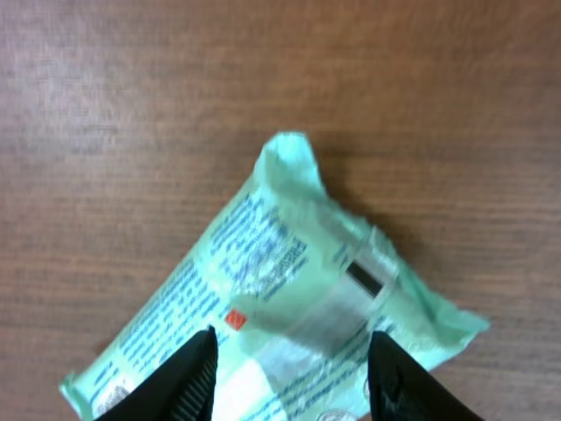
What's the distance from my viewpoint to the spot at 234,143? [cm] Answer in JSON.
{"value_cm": 12.5}

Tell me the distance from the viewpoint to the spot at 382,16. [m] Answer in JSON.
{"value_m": 0.111}

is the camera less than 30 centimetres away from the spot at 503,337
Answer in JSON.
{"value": true}

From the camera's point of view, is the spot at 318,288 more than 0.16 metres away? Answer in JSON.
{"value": false}

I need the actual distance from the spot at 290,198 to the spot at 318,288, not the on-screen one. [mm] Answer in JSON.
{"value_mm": 25}

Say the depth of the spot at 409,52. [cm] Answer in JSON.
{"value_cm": 11.2}

